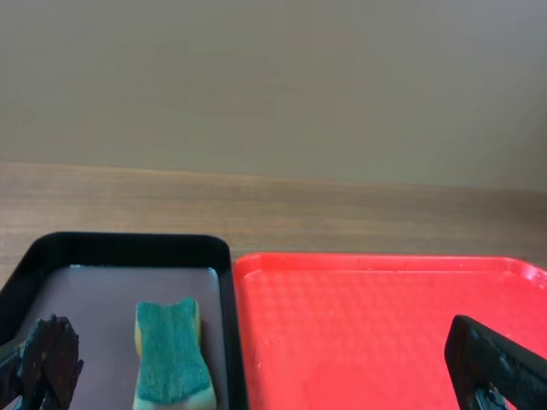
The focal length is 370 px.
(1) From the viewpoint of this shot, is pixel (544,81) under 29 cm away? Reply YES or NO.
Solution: NO
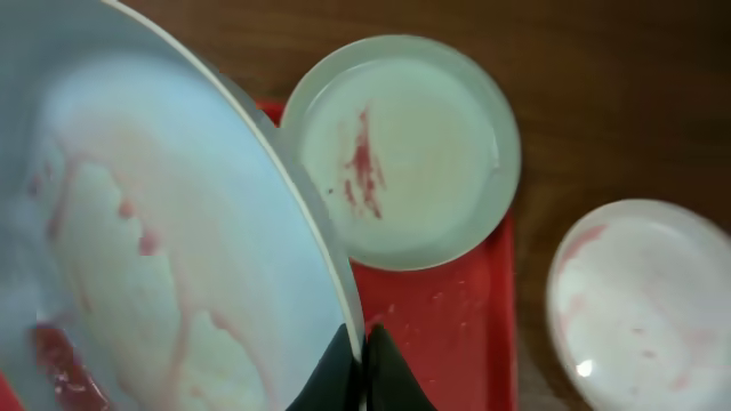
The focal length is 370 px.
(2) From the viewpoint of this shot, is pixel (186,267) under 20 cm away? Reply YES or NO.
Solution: YES
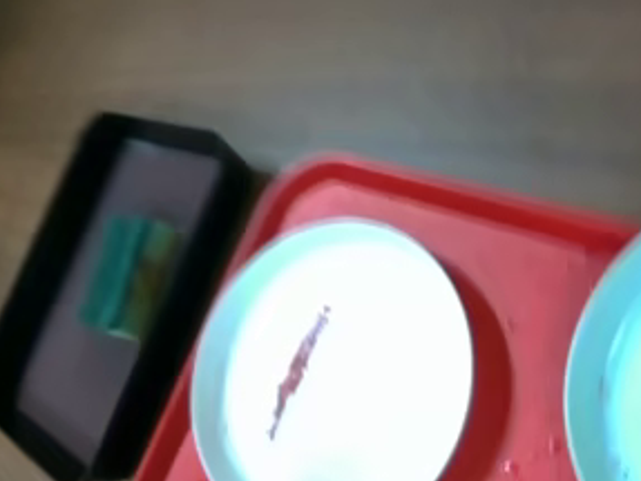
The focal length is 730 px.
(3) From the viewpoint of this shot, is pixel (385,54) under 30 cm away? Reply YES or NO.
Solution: NO
